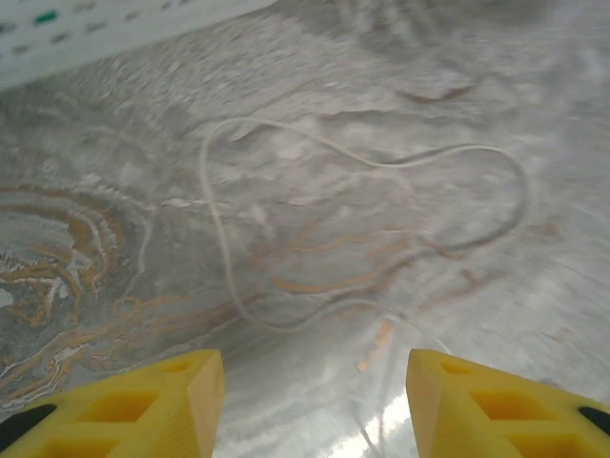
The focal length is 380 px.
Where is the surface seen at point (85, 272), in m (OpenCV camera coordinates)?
(-0.082, 0.016, 0.136)

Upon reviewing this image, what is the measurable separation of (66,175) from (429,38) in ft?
0.56

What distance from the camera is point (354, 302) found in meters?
0.15

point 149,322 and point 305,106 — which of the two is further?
point 305,106

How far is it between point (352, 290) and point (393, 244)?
27mm

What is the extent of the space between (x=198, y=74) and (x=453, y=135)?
117 millimetres

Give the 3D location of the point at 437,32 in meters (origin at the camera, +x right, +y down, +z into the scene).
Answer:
(0.063, -0.097, 0.182)

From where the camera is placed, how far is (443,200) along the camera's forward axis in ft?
0.55

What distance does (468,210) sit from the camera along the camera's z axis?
0.559ft

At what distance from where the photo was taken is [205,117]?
6.04 inches

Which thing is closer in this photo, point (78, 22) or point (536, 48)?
point (78, 22)

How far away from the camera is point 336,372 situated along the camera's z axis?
14.8 centimetres

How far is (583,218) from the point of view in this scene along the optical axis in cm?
18.2

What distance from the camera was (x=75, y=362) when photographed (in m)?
0.13

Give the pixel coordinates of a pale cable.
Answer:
(376, 165)

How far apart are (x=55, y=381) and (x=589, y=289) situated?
22.8cm

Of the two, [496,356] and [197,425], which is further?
[496,356]

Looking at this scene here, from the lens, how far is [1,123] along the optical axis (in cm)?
13.8
